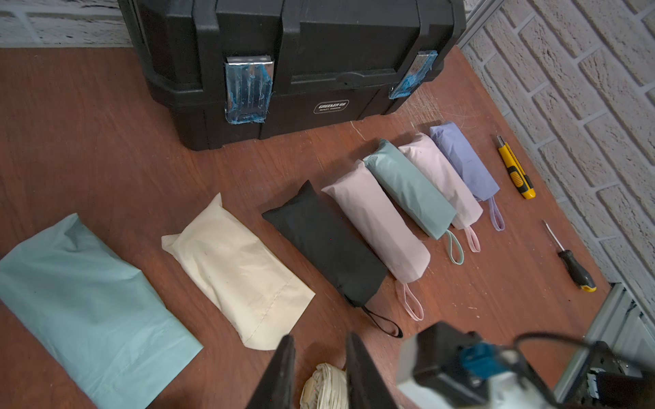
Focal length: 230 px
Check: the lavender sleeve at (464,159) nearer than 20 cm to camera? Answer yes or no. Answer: No.
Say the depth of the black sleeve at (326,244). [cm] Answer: 29.5
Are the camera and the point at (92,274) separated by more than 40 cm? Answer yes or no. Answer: No.
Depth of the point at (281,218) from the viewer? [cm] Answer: 28.7
